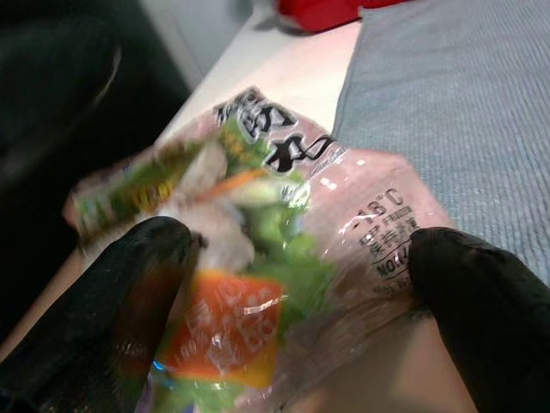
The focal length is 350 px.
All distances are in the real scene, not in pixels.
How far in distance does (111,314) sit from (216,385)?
41mm

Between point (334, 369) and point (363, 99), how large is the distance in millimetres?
146

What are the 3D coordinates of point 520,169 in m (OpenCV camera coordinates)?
(0.081, -0.011, 0.113)

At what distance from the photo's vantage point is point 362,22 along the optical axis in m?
0.283

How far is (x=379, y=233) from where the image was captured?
0.332ft

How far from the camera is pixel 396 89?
7.20 inches

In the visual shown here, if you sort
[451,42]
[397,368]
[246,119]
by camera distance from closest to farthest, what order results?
[397,368] → [246,119] → [451,42]

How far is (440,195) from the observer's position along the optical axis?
0.384ft

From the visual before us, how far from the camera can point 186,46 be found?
59.6 centimetres

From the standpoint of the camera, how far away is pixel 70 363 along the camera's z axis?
0.174ft

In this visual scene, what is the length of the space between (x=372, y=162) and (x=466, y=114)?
0.060 metres

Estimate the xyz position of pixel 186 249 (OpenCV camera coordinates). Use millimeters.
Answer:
(-25, 13, 100)

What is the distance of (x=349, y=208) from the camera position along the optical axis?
0.352 feet

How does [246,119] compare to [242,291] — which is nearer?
[242,291]

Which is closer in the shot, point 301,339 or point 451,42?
point 301,339

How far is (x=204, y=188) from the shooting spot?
129 mm

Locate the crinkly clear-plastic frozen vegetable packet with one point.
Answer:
[259,259]

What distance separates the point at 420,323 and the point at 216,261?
0.196 feet
